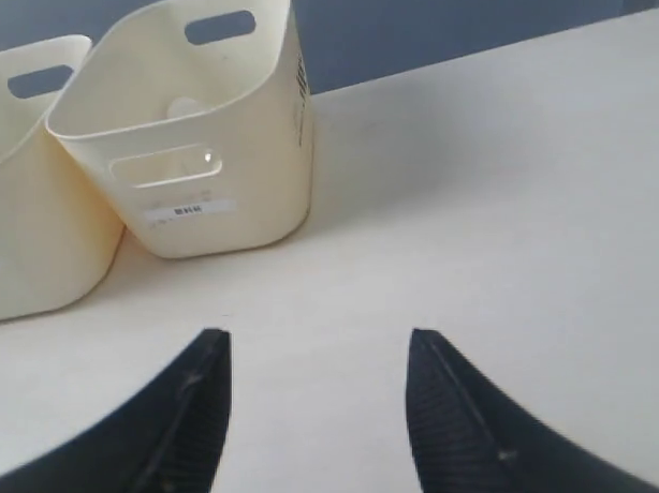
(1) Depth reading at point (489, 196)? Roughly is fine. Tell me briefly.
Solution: Roughly 17in from the viewpoint.
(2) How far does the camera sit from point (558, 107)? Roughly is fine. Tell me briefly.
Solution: Depth: 19in.
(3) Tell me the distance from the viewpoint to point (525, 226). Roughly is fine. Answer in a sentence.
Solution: The camera is 16in from point (525, 226).
